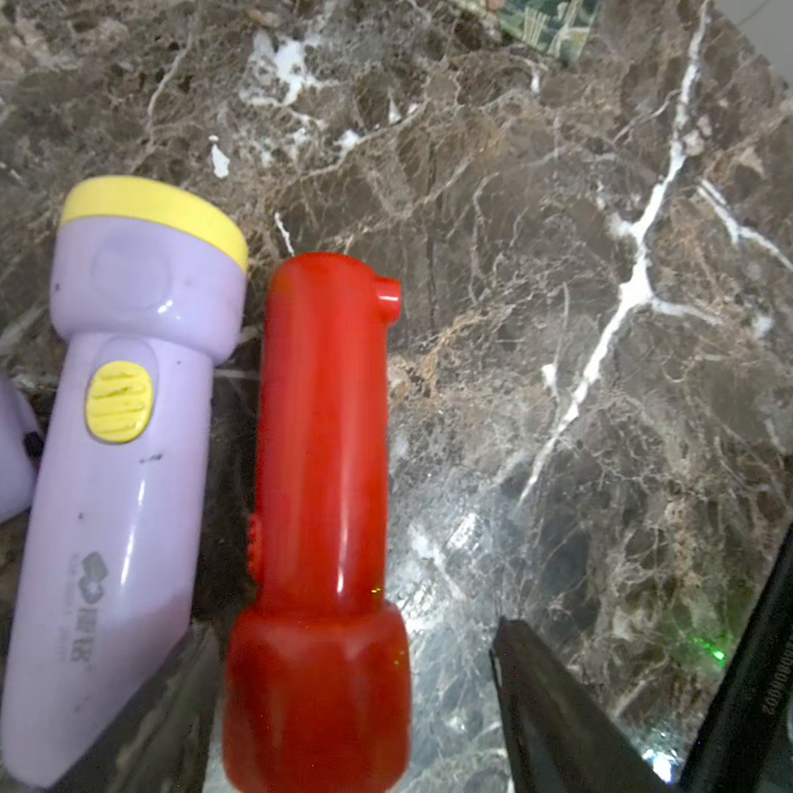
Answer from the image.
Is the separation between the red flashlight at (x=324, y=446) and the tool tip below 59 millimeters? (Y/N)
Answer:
Y
